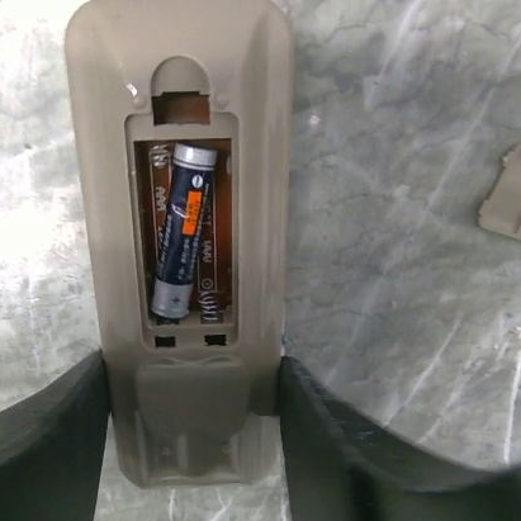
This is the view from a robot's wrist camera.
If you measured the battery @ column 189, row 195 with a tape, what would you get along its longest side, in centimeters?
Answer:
4
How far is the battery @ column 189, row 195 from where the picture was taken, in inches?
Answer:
4
